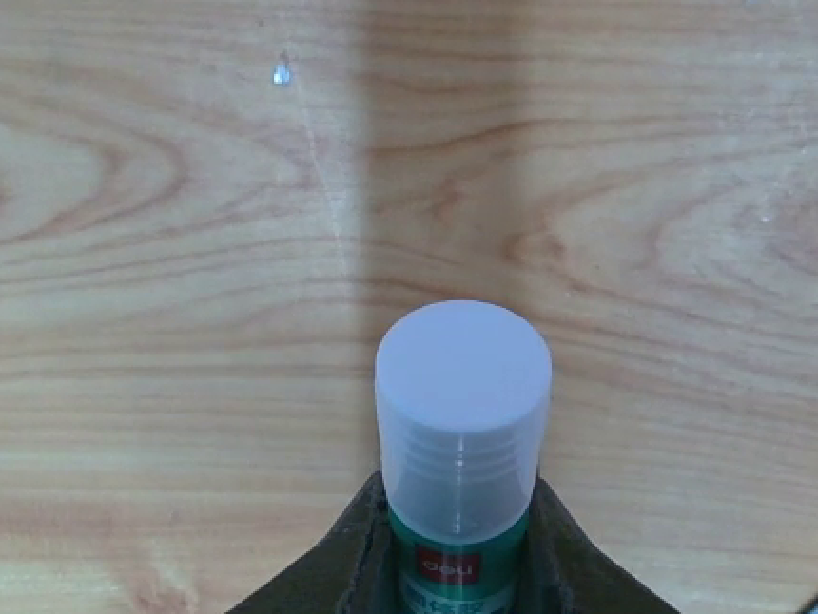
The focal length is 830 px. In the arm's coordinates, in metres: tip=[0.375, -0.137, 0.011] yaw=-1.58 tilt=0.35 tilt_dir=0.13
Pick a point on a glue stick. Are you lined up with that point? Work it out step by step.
Glue stick: at (461, 470)
Where the gripper would land: (459, 487)
Gap right in the picture ≈ 0.002 m
Gap up in the picture ≈ 0.039 m
Picture right, in the arm's axes = (cos(yaw), sin(yaw)) = (cos(-1.58), sin(-1.58)) = (-0.009, -1.000)
Picture up, in the arm's axes = (-sin(yaw), cos(yaw)) = (1.000, -0.009)
Move = gap right × picture right + gap up × picture up = 0.002 × (-0.009, -1.000) + 0.039 × (1.000, -0.009) = (0.039, -0.002) m
Goal = tip + move = (0.375, -0.137) + (0.039, -0.002) = (0.414, -0.139) m
Distance to move = √(0.039² + (-0.002)²) = 0.039 m
Lined up (within 0.02 m)? 0.039 ≥ 0.02, so no
